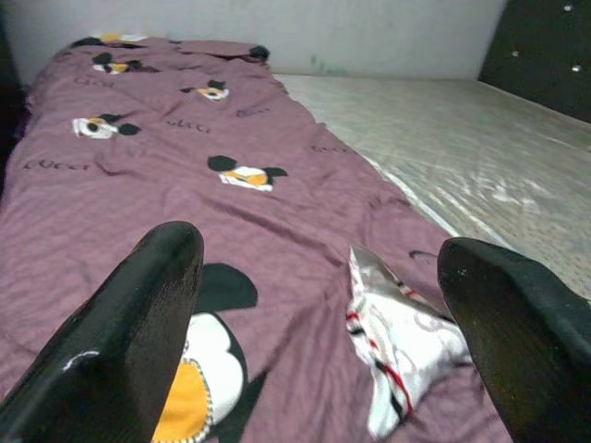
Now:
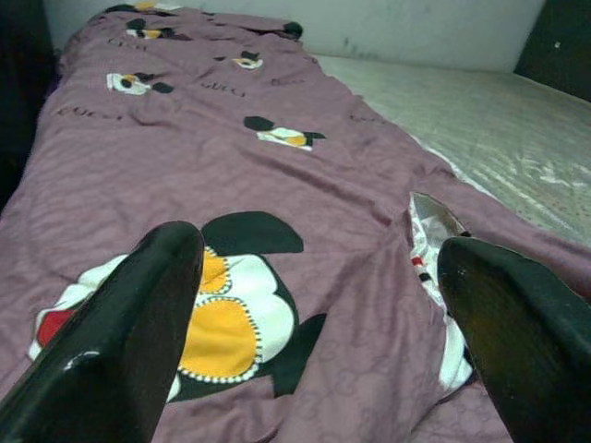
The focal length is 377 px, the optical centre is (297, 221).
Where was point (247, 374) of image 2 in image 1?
[199, 435]
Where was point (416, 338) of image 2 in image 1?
[339, 401]
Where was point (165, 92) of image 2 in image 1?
[131, 134]
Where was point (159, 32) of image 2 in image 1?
[126, 66]
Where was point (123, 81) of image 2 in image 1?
[89, 125]
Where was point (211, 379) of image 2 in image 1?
[166, 441]
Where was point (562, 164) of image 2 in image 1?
[515, 180]
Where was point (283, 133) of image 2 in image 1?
[246, 172]
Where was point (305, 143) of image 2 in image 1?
[266, 182]
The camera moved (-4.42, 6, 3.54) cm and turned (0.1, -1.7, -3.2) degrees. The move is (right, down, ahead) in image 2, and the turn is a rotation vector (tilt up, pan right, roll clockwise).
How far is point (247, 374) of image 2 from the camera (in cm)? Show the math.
In image 1: (199, 435)
Lens distortion: small
With the camera's turn undone = (199, 435) rotated by (-0.1, 1.7, 3.2) degrees = (199, 429)
Shift in y = 429 - 374 = 55 px
Pixels from centre = 429 - 221 = 208 px
Depth = (focal length * move down - pixels from centre * move ahead) / shift = (377 * 6 - 208 * 3.54) / 55 = (2262 - 736.32) / 55 = 1525.68 / 55 = 27.7 cm
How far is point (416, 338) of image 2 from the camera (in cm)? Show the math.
In image 1: (339, 401)
Lens distortion: small
With the camera's turn undone = (339, 401) rotated by (-0.1, 1.7, 3.2) degrees = (340, 405)
Shift in x = 340 - 416 = -76 px
Pixels from centre = 340 - 297 = 43 px
Depth = (focal length * move right - pixels from centre * move ahead) / shift = (377 * (-4.42) - 43 * 3.54) / (-76) = (-1666.34 - 152.22) / (-76) = -1818.56 / (-76) = 23.9 cm
